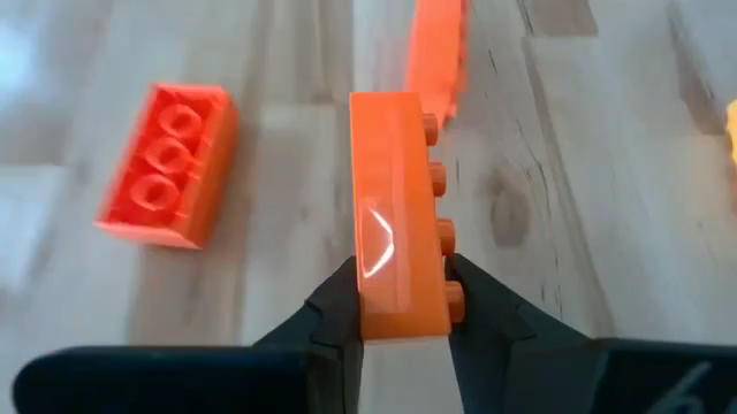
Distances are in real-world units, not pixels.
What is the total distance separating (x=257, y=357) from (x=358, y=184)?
61mm

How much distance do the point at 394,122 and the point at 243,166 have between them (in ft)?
0.313

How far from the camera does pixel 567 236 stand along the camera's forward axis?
0.156 meters

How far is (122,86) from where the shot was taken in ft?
0.607

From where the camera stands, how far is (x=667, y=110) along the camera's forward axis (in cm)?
18.1

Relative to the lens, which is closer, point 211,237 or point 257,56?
point 211,237

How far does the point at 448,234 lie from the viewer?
0.090 meters

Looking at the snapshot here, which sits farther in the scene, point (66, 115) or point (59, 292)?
point (66, 115)

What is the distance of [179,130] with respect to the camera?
0.500 ft

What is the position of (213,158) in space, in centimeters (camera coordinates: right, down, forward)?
(-6.4, -2.1, 15.0)

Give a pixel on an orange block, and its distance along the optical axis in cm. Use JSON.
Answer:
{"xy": [393, 207], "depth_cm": 9.0}

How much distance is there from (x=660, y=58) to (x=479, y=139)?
0.113m

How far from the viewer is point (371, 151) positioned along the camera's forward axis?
95 millimetres

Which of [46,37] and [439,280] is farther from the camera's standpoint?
[46,37]

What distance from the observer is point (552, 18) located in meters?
0.204

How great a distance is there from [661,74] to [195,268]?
0.243 metres

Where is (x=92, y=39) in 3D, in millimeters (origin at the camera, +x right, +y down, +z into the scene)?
(-149, -91, 197)

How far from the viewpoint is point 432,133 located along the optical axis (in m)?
0.100
